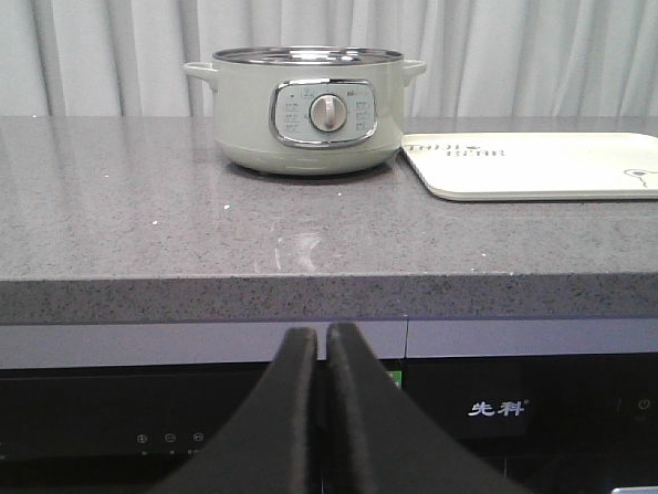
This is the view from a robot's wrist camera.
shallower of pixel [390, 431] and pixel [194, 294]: pixel [390, 431]
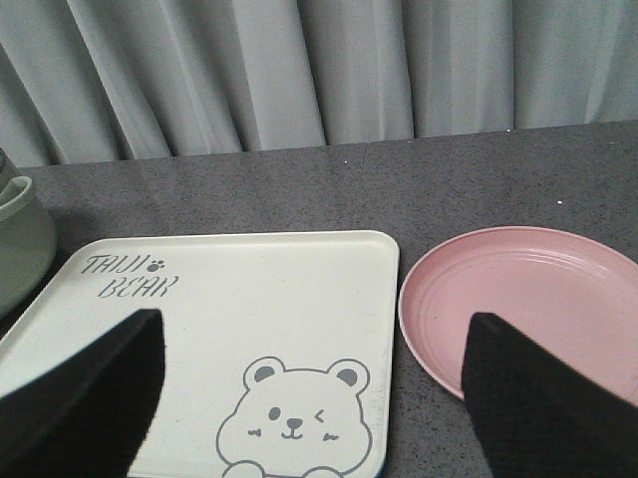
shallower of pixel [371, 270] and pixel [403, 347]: pixel [403, 347]
